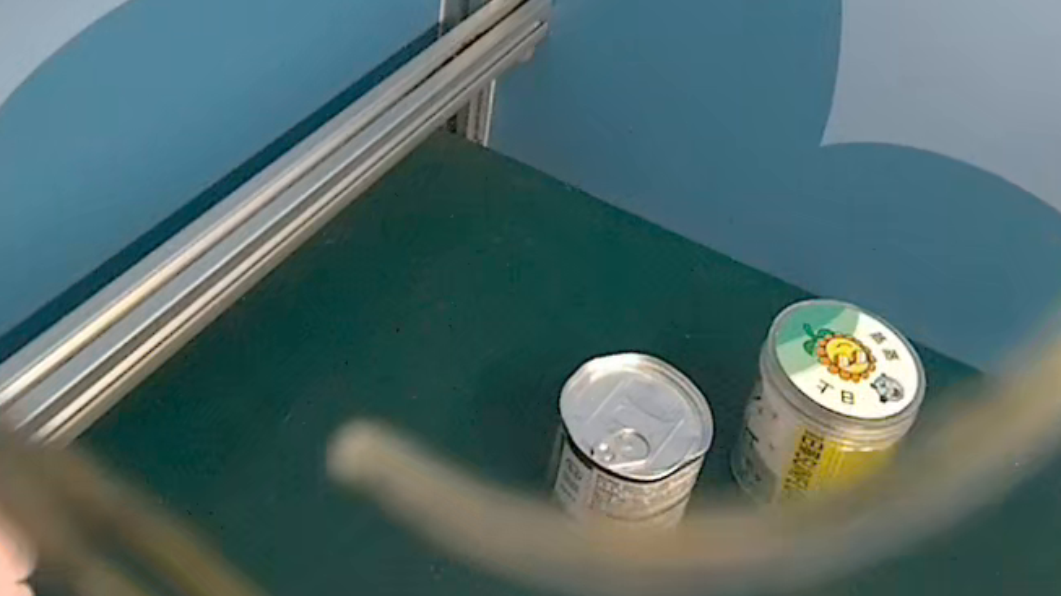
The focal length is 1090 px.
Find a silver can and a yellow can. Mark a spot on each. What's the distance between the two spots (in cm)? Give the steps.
Silver can: at (627, 440), depth: about 52.2 cm
Yellow can: at (834, 401), depth: about 54.4 cm
Difference across the image: about 10.2 cm
Depth difference = 54.4 - 52.2 = 2.2 cm
Total distance = sqrt(difference across the image^2 + depth difference^2) = sqrt(10.2^2 + 2.2^2) = 10.4 cm
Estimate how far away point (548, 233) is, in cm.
68.0
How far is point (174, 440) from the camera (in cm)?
50.2
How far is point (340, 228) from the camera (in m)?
0.640
